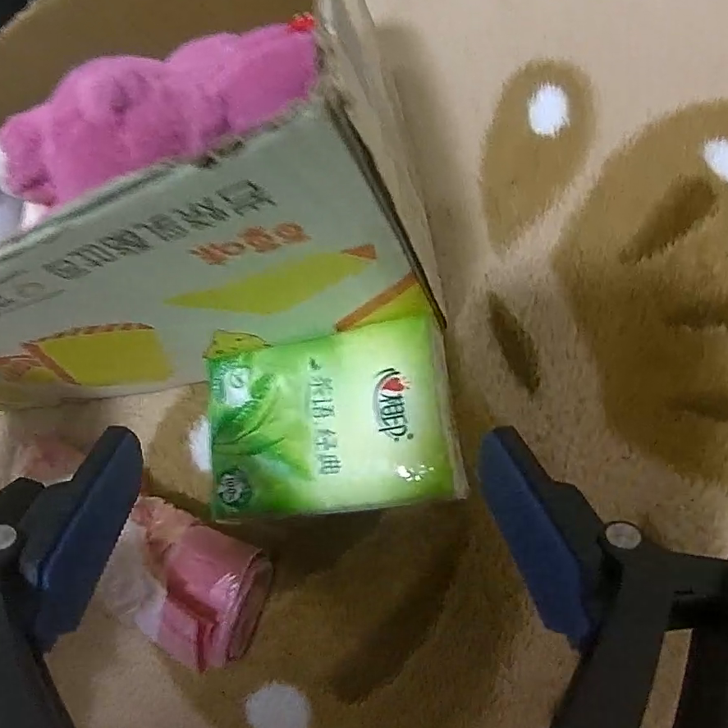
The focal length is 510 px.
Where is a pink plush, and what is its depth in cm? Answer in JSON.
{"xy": [148, 114], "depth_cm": 11.6}
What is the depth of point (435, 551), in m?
0.136
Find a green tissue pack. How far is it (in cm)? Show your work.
Pixel: (330, 418)
Edges: (311, 338), (340, 513)
Size in pixels = sqrt((340 - 311)^2 + (513 - 338)^2) = 177 px
Physical size ≈ 5.1 cm
Distance = focal length * physical size / size in pixels = 510 * 5.1 / 177 = 14.7 cm
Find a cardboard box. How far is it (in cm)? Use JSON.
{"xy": [148, 278], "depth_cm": 11.4}
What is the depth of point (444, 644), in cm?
12.0
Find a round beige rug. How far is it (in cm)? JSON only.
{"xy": [681, 40], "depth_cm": 16.7}
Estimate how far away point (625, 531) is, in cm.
6.9
